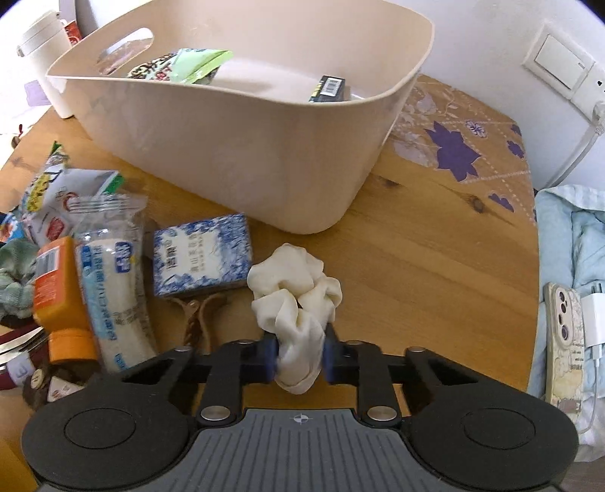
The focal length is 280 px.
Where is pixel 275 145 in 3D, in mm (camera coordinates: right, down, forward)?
(-10, -46, 100)

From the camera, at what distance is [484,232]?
19.7 cm

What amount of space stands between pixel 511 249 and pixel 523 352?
8.7cm

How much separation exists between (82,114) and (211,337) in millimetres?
199

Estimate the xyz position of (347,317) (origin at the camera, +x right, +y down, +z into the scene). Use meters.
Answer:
(0.029, 0.031, 0.171)

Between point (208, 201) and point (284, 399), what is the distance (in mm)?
145

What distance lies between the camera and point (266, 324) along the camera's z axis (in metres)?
0.12

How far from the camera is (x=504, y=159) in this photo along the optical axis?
233mm

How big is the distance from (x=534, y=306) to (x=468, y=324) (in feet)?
0.26

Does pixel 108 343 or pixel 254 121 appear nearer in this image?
pixel 254 121

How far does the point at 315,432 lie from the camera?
0.05 metres

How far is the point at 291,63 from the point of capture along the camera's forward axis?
0.24m

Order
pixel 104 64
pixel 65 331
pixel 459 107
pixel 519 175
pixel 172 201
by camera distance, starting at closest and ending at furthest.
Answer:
pixel 65 331 → pixel 172 201 → pixel 519 175 → pixel 459 107 → pixel 104 64

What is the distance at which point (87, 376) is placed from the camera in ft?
0.42

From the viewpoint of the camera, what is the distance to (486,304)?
6.91 inches

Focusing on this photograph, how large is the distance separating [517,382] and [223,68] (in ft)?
1.37

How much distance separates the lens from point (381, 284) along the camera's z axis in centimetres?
17.9

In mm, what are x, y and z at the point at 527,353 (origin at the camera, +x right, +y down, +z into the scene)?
(179, 69, 162)

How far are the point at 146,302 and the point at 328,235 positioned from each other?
5.23 inches

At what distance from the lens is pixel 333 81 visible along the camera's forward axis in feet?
0.72

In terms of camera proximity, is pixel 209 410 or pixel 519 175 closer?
pixel 209 410

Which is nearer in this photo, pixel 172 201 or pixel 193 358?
pixel 193 358

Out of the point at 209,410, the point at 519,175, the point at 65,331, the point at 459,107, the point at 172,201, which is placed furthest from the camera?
the point at 459,107
